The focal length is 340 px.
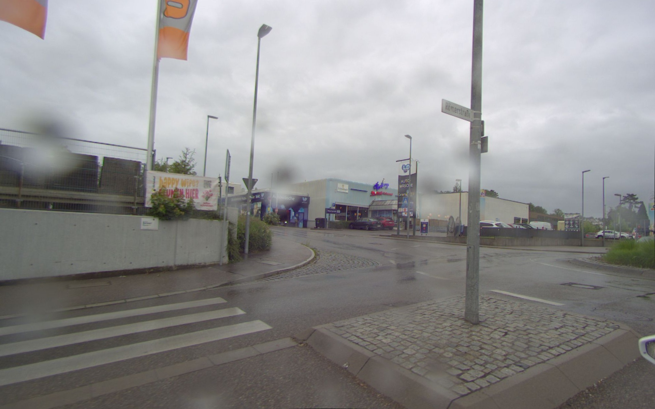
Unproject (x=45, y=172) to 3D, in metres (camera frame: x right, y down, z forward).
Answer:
(-8.05, -0.93, 9.51)

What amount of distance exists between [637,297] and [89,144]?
18738 mm

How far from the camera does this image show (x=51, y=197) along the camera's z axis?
8406mm

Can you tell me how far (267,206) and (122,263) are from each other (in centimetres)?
2790

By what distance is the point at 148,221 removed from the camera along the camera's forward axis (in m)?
9.08

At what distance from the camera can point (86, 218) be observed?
27.2 ft

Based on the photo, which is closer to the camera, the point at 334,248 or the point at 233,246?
the point at 233,246

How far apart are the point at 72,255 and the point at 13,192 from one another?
6.41 ft

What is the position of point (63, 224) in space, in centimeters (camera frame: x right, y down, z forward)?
(-637, 40, 803)

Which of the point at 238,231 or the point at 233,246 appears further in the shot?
the point at 238,231

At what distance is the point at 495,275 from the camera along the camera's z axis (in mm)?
9180

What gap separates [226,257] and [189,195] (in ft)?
6.92

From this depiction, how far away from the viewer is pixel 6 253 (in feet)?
24.2

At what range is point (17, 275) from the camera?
24.5 ft

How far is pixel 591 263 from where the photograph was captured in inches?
513

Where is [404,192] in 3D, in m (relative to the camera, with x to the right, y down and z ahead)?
(6.55, -1.22, 29.71)

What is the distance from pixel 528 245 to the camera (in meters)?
26.0

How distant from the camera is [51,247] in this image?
7857mm

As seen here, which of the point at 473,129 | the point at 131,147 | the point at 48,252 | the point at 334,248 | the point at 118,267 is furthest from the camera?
the point at 334,248

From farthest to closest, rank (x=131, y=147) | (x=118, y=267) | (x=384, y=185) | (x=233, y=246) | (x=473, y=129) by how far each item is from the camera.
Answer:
(x=384, y=185) > (x=233, y=246) > (x=131, y=147) > (x=118, y=267) > (x=473, y=129)

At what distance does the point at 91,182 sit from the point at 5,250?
234 centimetres

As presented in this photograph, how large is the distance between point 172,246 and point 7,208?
3511mm

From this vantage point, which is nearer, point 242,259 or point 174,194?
point 174,194
